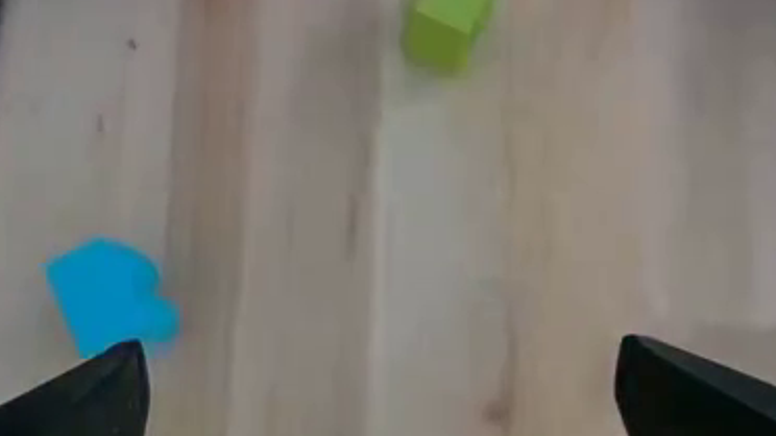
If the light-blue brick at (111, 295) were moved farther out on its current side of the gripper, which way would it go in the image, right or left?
left

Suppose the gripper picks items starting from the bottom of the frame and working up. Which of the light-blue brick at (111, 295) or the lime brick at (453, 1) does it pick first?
the light-blue brick

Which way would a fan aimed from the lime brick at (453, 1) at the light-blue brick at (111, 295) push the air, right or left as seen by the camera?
left

